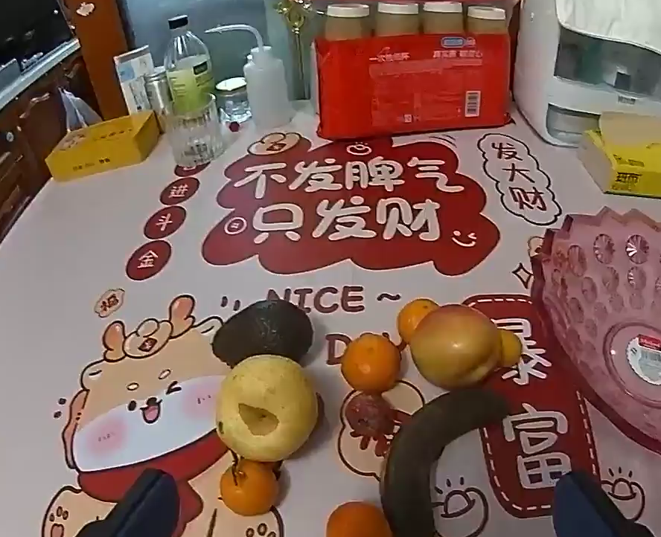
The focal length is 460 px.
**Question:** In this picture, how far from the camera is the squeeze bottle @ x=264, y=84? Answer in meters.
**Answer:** 0.648

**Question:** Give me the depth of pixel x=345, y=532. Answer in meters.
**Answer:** 0.235

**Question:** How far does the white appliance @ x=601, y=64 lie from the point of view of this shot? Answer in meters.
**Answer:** 0.513

